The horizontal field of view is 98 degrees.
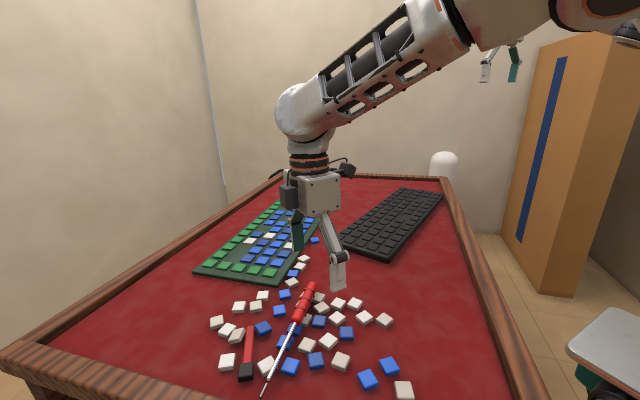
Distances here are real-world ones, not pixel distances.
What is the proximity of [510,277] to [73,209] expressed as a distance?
2.828 meters

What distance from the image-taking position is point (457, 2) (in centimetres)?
24.3

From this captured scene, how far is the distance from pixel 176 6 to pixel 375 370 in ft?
9.768

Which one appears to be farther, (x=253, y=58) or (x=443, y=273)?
(x=253, y=58)

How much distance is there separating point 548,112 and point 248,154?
2.415 m

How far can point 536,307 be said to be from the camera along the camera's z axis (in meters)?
1.623

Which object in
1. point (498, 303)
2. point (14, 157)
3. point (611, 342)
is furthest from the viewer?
point (14, 157)

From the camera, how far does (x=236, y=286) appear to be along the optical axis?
71.8 centimetres

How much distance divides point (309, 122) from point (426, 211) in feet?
2.661

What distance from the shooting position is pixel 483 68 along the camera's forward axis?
2.890 ft

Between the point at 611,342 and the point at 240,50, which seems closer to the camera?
the point at 611,342

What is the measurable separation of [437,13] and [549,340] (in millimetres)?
1783

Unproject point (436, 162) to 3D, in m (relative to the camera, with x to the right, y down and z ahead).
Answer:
(0.880, -0.283, 2.120)

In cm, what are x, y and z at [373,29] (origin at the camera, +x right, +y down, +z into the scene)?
(6.0, -19.2, 31.7)

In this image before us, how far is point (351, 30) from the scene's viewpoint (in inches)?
87.07

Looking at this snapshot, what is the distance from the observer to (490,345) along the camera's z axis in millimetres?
528

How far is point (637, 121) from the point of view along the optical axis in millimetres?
1742

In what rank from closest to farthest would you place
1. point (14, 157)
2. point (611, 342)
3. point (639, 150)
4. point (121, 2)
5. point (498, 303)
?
point (498, 303)
point (611, 342)
point (14, 157)
point (639, 150)
point (121, 2)

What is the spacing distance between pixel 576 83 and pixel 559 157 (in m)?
0.389

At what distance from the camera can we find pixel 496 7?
0.242 metres

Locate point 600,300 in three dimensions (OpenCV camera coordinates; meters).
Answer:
(1.656, 0.593, 1.658)

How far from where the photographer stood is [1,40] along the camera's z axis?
1.362 meters

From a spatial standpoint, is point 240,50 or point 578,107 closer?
point 578,107
